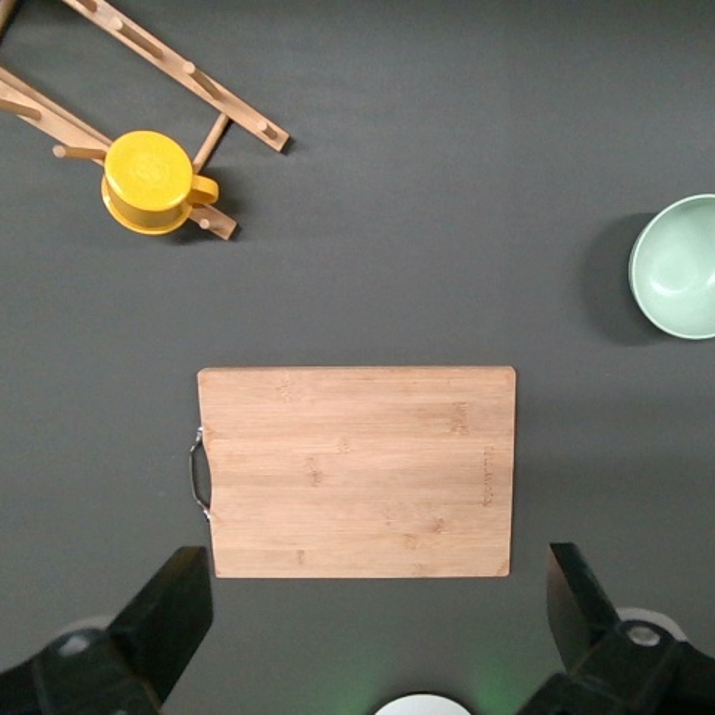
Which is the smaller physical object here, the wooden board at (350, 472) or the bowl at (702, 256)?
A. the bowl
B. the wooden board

A.

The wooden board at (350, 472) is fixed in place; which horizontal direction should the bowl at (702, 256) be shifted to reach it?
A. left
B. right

A.

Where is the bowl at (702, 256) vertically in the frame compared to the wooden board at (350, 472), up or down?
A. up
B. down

A.

